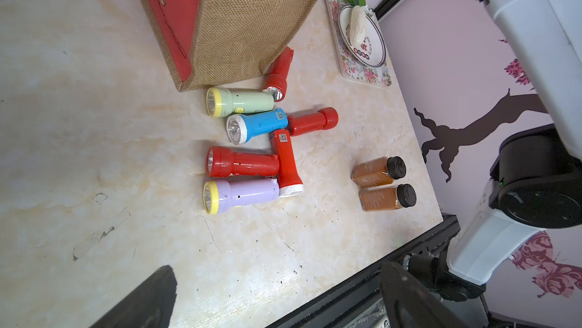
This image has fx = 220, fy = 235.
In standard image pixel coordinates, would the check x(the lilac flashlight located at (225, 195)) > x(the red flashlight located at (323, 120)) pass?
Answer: No
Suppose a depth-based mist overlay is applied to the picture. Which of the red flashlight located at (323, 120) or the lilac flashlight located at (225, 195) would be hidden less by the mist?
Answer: The lilac flashlight
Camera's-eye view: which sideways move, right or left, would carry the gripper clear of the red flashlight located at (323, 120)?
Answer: Left
